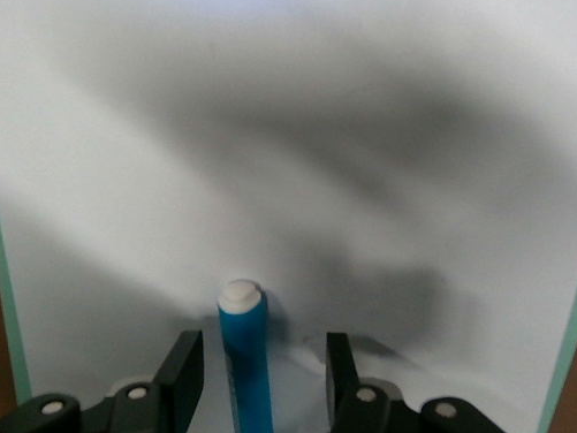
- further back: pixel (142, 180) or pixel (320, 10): pixel (142, 180)
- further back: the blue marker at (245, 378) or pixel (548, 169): the blue marker at (245, 378)
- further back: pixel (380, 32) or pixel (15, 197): pixel (15, 197)
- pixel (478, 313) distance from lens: 16 cm
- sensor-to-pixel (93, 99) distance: 15 cm
